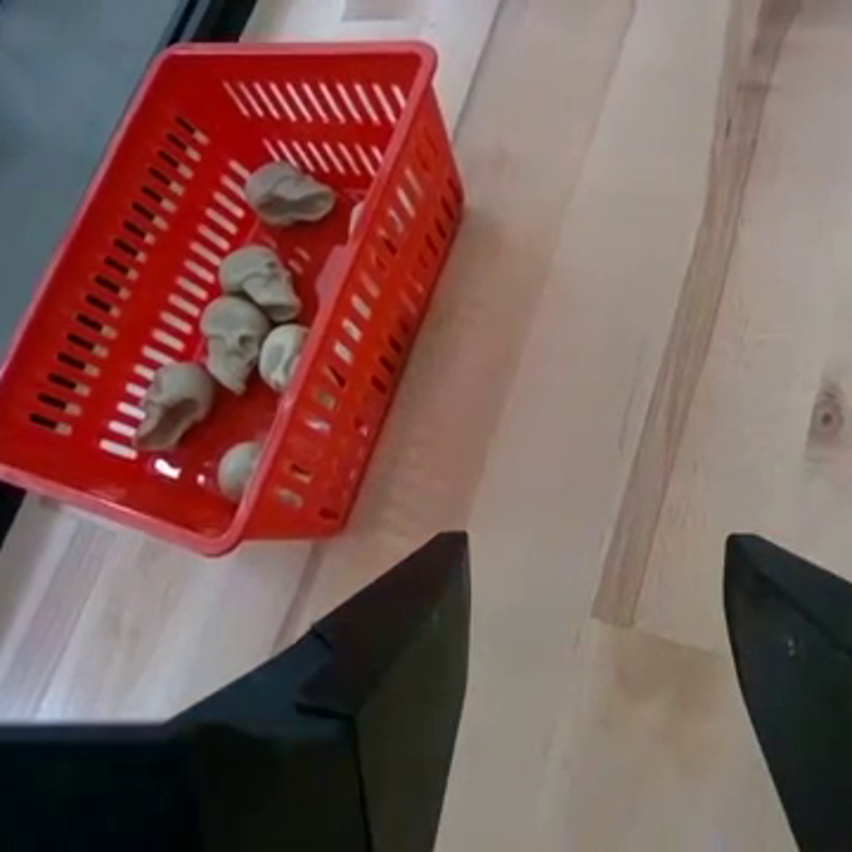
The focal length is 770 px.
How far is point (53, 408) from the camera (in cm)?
24.3
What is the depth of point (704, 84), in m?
0.250
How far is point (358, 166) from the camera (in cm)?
26.9
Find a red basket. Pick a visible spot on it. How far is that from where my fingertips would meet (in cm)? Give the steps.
Where the fingertips would meet: at (601, 567), depth ≈ 11.0 cm
Red basket: at (325, 107), depth ≈ 25.1 cm
Forward = object depth - fingertip depth = 25.1 - 11.0 = 14.1 cm
Right of the fingertips ≈ -7.7 cm
Down from the fingertips ≈ -12.6 cm
Total distance = √(forward² + right² + down²) = √(14.1² + (-7.7)² + (-12.6)²) = 20.4 cm
